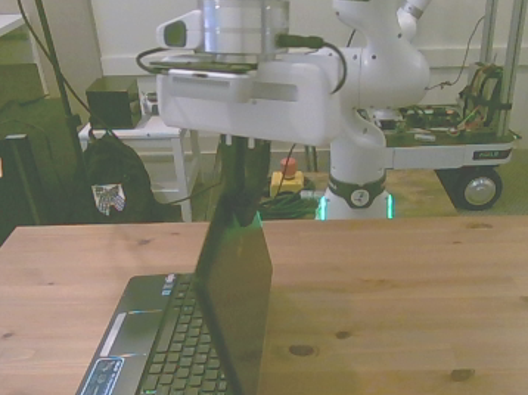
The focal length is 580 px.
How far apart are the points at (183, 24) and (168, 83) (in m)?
0.068
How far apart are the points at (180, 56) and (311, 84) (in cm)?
14.2
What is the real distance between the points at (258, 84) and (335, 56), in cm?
7.8
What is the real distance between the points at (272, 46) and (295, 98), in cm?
5.0
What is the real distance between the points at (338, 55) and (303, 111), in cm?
5.7
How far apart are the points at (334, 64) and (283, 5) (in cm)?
7.1
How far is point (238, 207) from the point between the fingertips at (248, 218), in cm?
2.0
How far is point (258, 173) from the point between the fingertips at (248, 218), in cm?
5.9
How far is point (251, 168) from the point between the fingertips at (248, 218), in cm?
6.2
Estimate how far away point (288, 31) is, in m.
0.538
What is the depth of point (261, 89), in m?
0.547
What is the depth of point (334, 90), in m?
0.525
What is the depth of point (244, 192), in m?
0.606
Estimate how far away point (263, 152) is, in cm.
58.4
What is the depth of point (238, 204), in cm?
61.5
